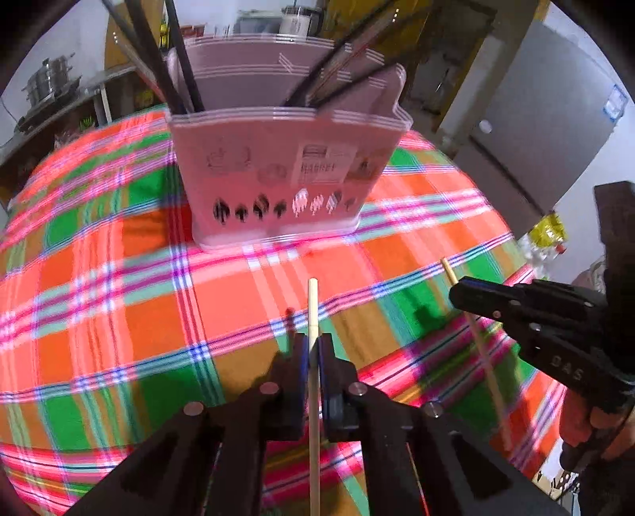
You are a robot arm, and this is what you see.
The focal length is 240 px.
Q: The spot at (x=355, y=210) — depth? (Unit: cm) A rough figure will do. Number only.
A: 20
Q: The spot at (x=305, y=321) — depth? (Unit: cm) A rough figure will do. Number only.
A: 17
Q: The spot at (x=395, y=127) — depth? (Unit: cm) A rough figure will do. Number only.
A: 12
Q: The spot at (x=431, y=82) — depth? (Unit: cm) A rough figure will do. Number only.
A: 239
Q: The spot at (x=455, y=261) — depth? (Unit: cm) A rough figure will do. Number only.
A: 22
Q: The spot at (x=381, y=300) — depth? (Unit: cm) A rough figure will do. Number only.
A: 18
